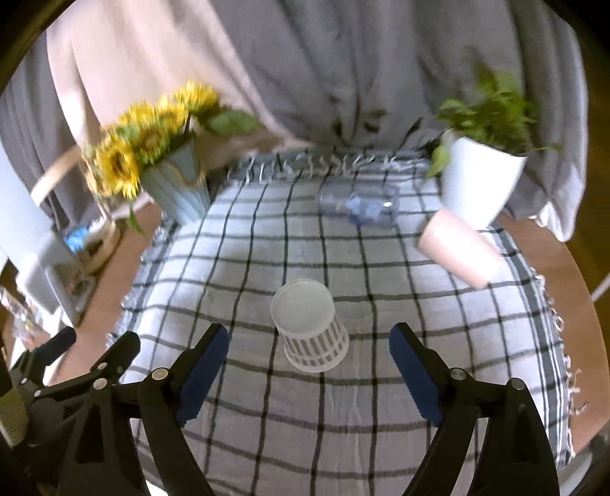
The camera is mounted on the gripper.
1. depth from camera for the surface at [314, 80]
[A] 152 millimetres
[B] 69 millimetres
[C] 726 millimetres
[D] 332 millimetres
D
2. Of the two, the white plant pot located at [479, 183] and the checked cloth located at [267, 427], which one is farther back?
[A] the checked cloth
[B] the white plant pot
B
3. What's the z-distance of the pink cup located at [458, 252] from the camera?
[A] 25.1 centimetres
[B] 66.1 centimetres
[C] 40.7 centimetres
A
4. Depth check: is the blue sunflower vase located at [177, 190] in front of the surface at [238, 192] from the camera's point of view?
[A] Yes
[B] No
A
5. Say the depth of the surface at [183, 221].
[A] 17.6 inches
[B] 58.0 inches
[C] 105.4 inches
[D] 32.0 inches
A
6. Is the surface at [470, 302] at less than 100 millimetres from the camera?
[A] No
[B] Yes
A
